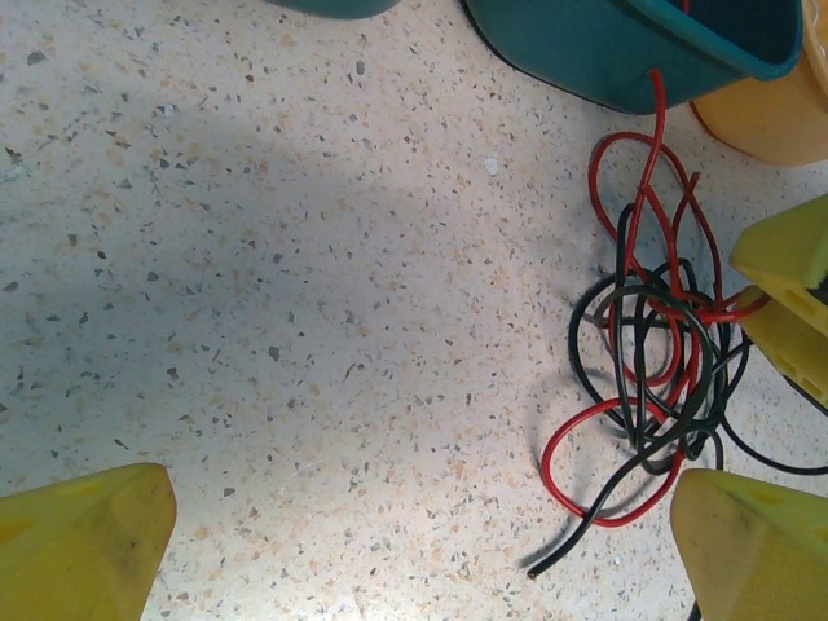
What left-right and up-down translation of the end effector aligns it with the dark teal bin located at (597, 48), leaving depth alone? In meters, please. Number only. Count left and up as positive. -> (-0.066, +0.075)
Are the gripper fingertips closer than 0.7 meters to the orange bin located at (774, 122)? -> yes
Tell me how far into the scene the dark teal bin located at (597, 48) sits, measured from the camera. In meters, please. Number only. -> 0.192
